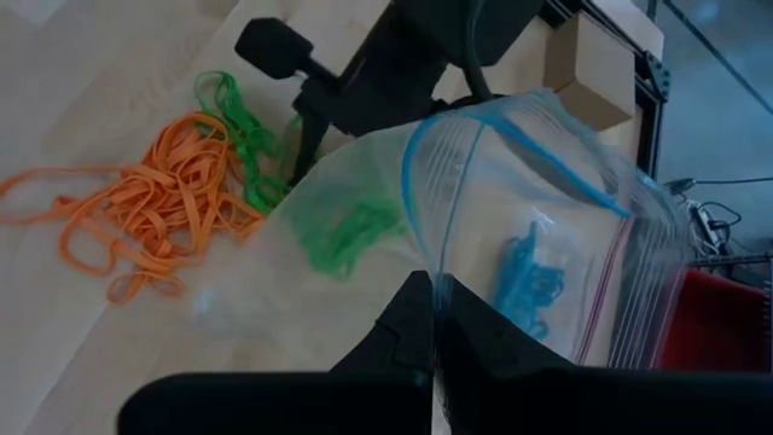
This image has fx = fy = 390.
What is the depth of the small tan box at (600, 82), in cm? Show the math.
Actual size ≈ 14.1 cm
Edge pixels: (549, 39), (635, 111)
Size in pixels = √((635 − 549)² + (111 − 39)²) = 112 px
Depth = focal length × actual size ÷ size in pixels = 390 × 14.1 ÷ 112 = 49.1 cm
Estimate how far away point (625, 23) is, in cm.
60.7
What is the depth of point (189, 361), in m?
0.264
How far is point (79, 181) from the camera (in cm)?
25.6
